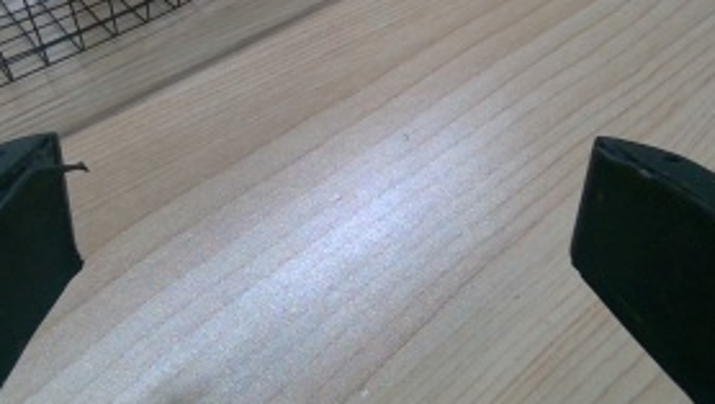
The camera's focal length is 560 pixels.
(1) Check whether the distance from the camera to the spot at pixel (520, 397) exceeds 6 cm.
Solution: Yes
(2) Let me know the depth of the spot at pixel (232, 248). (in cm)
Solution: 16.2
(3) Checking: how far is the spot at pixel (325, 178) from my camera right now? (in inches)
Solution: 7.1
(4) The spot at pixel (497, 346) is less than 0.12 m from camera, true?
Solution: No
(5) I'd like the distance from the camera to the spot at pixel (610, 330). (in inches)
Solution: 6.6
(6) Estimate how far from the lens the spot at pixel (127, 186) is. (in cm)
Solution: 16.6
